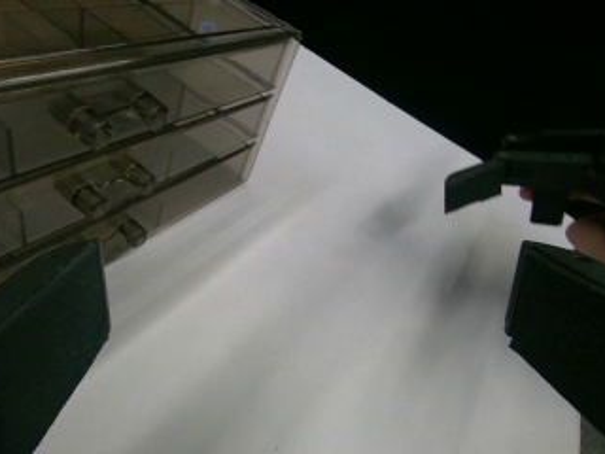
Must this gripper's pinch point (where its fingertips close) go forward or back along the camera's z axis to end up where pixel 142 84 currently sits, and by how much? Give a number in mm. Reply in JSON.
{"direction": "forward", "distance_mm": 29}

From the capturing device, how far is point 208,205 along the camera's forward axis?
25.2 centimetres

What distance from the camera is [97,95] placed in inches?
5.08

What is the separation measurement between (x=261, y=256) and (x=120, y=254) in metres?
0.079

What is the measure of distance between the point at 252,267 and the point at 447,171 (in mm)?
259

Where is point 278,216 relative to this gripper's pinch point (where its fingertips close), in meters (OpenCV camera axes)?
(-0.017, -0.014, 0.157)

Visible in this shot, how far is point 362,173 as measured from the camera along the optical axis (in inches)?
13.67

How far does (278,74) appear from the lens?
22.4 cm

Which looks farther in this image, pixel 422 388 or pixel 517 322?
pixel 422 388

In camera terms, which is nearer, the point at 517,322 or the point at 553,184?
the point at 517,322

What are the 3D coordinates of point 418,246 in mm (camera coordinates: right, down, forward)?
(85, 15, 309)

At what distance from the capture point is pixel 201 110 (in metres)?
0.185

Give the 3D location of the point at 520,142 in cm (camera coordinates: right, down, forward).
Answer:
(13.6, -5.2, 26.6)

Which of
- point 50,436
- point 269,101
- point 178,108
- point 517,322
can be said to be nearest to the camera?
point 517,322

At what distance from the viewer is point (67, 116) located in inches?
4.90

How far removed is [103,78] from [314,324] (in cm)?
15.6

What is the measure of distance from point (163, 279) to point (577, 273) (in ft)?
0.576

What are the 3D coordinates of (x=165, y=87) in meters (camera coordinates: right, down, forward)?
(-0.053, -0.054, 0.155)

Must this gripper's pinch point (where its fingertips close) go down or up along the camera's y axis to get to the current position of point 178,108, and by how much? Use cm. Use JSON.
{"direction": "up", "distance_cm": 5.8}

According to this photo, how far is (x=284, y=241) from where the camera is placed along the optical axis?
25.7cm

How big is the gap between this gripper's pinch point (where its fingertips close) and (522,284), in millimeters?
52

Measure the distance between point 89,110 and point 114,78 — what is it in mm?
13

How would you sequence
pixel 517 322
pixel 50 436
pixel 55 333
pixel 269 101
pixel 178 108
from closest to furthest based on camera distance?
pixel 55 333 → pixel 517 322 → pixel 50 436 → pixel 178 108 → pixel 269 101

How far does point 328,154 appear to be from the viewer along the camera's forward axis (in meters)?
0.346

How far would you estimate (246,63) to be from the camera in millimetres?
192

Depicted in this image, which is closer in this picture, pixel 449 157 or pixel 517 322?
pixel 517 322

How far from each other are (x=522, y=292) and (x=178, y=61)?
13.5 centimetres
